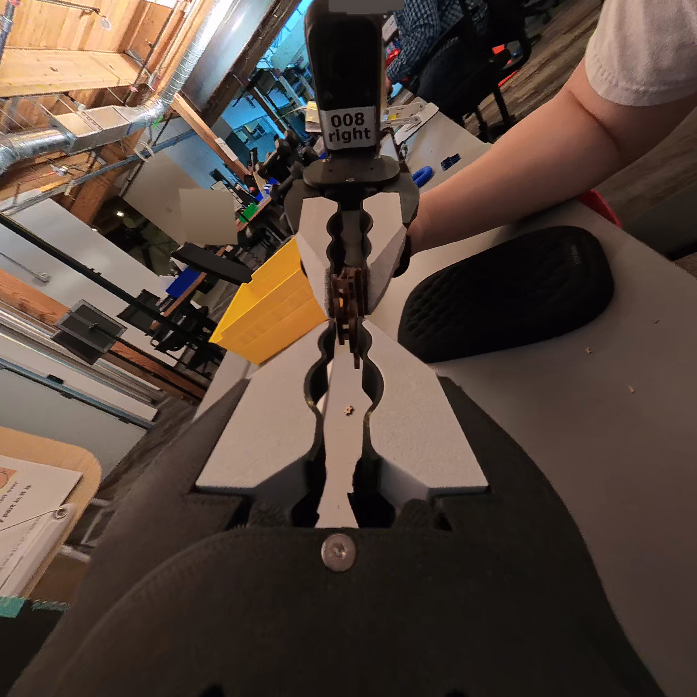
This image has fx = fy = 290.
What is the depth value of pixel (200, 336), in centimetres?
280.0 centimetres
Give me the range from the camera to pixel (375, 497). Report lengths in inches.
9.5 inches
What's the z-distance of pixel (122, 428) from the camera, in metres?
3.596 metres
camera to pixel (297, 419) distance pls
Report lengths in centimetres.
8.1 centimetres
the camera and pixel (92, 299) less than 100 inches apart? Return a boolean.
false
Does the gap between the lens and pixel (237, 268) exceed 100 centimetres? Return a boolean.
true
